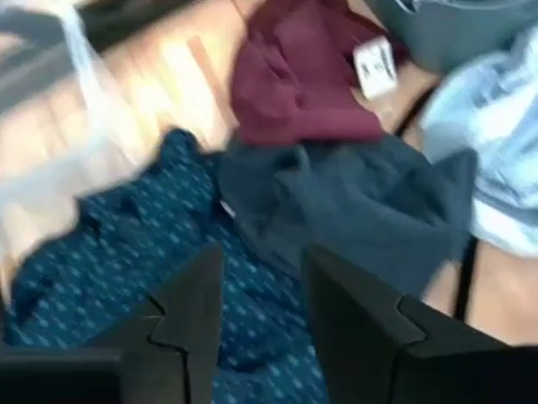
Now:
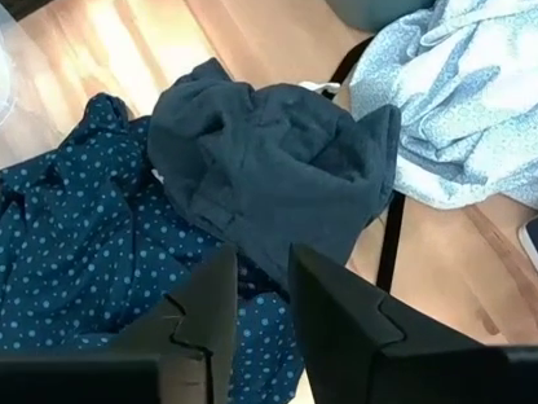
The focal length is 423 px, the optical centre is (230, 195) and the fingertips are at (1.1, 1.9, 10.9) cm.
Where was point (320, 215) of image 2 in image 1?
[393, 254]
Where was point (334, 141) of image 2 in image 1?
[409, 182]
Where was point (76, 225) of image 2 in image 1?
[151, 254]
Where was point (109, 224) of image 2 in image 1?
[182, 255]
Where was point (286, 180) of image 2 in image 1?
[359, 218]
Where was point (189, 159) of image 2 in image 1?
[261, 195]
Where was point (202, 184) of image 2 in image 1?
[273, 220]
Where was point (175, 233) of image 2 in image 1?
[246, 268]
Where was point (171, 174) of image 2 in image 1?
[242, 209]
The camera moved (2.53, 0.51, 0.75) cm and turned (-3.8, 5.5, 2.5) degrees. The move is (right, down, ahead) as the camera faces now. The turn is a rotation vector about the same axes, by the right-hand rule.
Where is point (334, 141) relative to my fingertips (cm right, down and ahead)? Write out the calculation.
Match in image 1: (409, 182)
Lens distortion: small
Without the rotation = (409, 182) rotated by (3.8, -5.5, -2.5) degrees = (362, 148)
Shift in x = 362 - 334 = 28 px
Pixels from centre = 362 - 230 = 132 px
Depth = (focal length * move right - pixels from centre * move ahead) / shift = (423 * 2.53 - 132 * 0.75) / 28 = (1070.19 - 99) / 28 = 971.19 / 28 = 34.7 cm
Right of the camera = (x - centre x) * depth / focal length = (334 - 230) * 34.7 / 423 = 8.5 cm
Down from the camera = (y - centre y) * depth / focal length = (141 - 195) * 34.7 / 423 = -4.4 cm
Offset = (right, down, depth) - fingertips = (8.5, -4.4, 34.7) - (1.1, 1.9, 10.9) = (7.4, -6.3, 23.8) cm
Between the fingers? no
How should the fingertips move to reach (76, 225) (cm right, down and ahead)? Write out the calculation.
Match in image 1: (151, 254)
Lens distortion: small
Without the rotation = (151, 254) rotated by (3.8, -5.5, -2.5) degrees = (111, 231)
Shift in x = 111 - 76 = 35 px
Pixels from centre = 111 - 230 = -119 px
Depth = (focal length * move right - pixels from centre * move ahead) / shift = (423 * 2.53 - (-119) * 0.75) / 35 = (1070.19 - (-89.25)) / 35 = 1159.44 / 35 = 33.1 cm
Right of the camera = (x - centre x) * depth / focal length = (76 - 230) * 33.1 / 423 = -12.1 cm
Down from the camera = (y - centre y) * depth / focal length = (225 - 195) * 33.1 / 423 = 2.3 cm
Offset = (right, down, depth) - fingertips = (-12.1, 2.3, 33.1) - (1.1, 1.9, 10.9) = (-13.2, 0.4, 22.2) cm
Between the fingers? no
